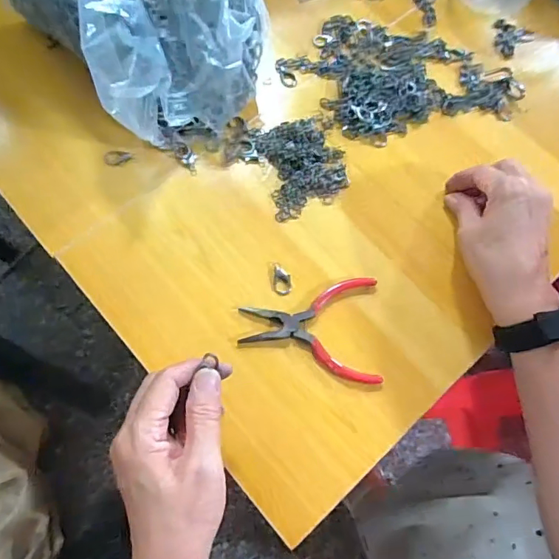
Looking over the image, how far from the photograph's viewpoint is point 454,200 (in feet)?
1.402

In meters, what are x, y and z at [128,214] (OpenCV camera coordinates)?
(-0.132, -0.056, 0.415)

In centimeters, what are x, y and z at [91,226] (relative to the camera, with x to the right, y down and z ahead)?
(-16.1, -4.5, 40.6)

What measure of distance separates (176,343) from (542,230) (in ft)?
0.963

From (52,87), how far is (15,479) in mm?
551

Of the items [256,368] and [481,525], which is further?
[481,525]

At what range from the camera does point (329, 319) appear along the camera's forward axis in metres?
0.388

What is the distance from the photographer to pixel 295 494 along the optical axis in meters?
0.341

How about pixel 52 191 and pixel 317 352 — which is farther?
pixel 52 191

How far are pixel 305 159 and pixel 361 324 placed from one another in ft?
0.520

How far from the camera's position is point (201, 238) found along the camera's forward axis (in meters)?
0.409

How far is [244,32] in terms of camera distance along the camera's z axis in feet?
1.324

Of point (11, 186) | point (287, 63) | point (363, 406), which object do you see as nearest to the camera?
point (363, 406)

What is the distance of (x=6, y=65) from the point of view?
0.465 metres

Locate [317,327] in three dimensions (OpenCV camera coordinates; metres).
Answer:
(0.030, 0.039, 0.382)

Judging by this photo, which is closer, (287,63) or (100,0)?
(100,0)

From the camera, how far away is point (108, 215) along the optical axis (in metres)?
0.413

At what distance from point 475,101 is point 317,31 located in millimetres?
178

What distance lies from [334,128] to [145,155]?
17.9 cm

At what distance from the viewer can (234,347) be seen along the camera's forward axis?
0.374 meters

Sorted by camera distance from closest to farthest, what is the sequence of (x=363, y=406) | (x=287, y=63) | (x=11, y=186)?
(x=363, y=406) < (x=11, y=186) < (x=287, y=63)

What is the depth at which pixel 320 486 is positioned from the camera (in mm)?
344

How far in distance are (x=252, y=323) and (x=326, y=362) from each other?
6.7cm
